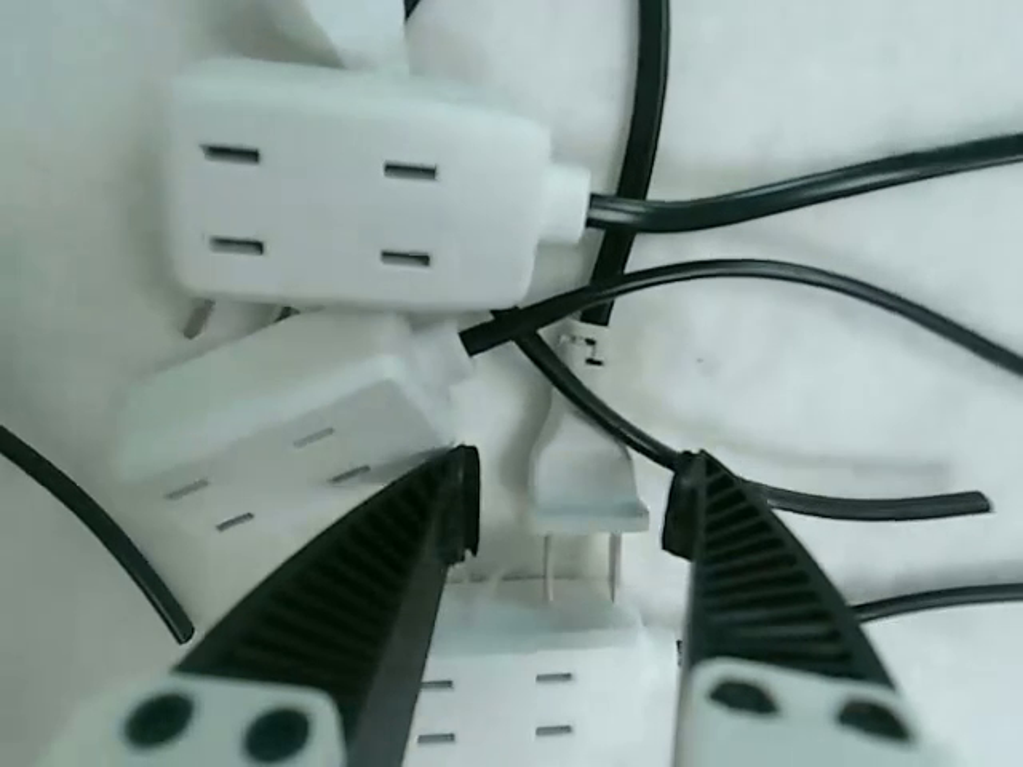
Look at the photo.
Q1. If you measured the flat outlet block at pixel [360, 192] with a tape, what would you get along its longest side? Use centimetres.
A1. 5.6

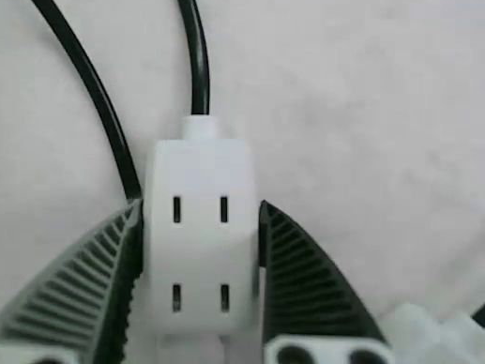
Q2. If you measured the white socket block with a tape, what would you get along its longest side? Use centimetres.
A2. 5.6

